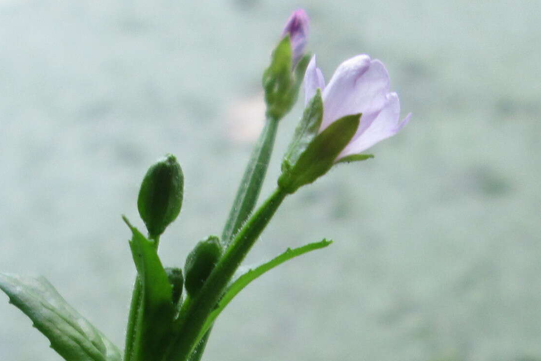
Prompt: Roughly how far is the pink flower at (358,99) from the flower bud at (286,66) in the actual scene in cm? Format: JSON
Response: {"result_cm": 1}

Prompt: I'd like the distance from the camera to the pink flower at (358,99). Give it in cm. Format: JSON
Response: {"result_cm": 13}

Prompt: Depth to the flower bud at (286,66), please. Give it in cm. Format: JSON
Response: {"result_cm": 13}

